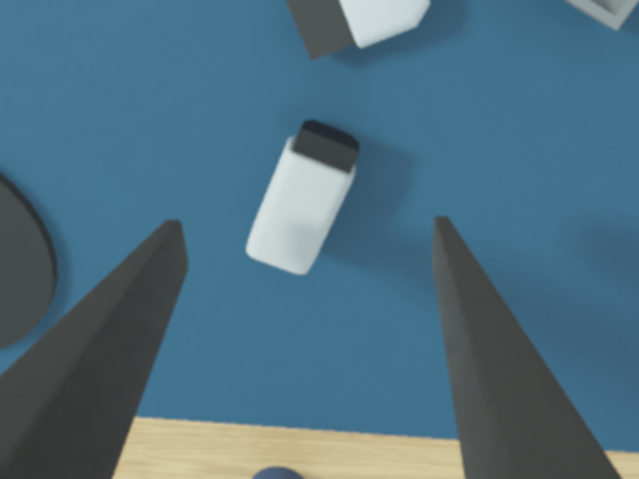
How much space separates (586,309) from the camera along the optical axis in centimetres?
22.7

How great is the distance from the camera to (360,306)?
0.764ft

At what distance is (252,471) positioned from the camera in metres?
0.286

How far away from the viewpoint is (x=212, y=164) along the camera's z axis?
0.671 feet

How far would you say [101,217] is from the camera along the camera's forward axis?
0.219 metres

